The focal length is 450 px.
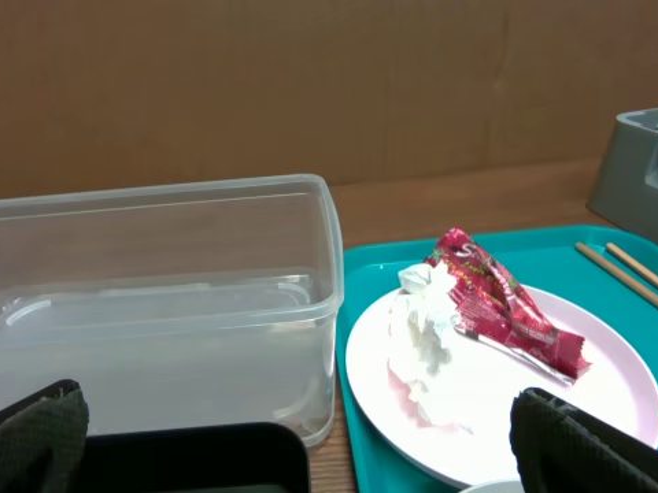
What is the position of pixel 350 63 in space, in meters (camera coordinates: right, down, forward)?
(0.025, -0.225, 0.549)

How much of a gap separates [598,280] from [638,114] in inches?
8.20

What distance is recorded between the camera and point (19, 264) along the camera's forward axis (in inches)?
15.29

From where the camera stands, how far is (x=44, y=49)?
0.501 m

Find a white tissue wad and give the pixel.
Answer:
(427, 318)

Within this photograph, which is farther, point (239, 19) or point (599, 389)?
point (239, 19)

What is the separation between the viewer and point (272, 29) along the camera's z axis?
519 millimetres

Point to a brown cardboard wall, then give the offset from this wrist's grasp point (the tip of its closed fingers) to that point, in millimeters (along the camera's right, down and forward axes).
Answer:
(274, 82), offset (-61, -237, 455)

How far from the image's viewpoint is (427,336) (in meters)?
0.281

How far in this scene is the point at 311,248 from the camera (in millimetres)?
392

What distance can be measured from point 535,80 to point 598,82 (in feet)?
0.292

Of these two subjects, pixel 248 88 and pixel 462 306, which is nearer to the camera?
pixel 462 306

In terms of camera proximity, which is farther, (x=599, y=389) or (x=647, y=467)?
(x=599, y=389)

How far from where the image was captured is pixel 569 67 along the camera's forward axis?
59.0 centimetres

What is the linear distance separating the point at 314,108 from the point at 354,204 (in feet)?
0.438

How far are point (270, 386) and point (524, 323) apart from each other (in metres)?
0.187

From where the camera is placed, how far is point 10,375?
0.757 feet

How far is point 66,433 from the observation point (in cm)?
8.4

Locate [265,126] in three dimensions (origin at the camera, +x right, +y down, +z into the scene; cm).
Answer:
(-8.3, -15.6, 57.6)
